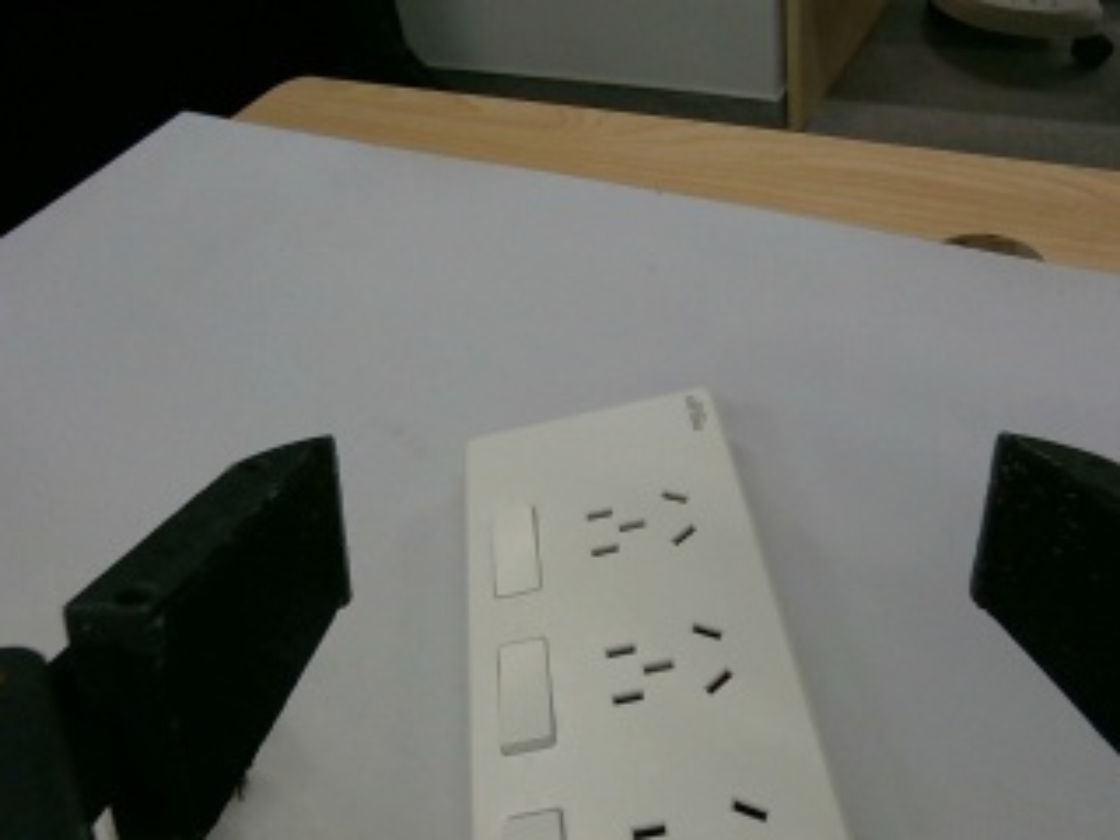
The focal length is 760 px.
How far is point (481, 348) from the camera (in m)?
0.326
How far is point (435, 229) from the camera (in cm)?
39.3
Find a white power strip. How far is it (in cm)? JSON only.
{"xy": [642, 733], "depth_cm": 18.5}
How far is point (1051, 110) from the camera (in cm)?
134.0
